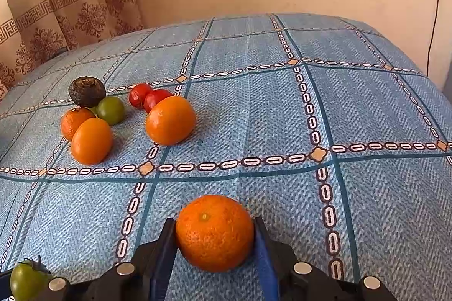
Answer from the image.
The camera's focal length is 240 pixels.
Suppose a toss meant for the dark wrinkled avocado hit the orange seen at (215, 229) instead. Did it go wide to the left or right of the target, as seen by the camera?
right
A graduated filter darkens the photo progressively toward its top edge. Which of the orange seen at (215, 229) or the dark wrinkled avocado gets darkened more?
the dark wrinkled avocado
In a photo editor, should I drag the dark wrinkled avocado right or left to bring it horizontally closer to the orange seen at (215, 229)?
right
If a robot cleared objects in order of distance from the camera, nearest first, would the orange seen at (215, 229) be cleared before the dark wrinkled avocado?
yes
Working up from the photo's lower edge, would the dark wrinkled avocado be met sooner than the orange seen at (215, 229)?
no
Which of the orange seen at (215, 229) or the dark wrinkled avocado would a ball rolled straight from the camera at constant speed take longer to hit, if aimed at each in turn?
the dark wrinkled avocado
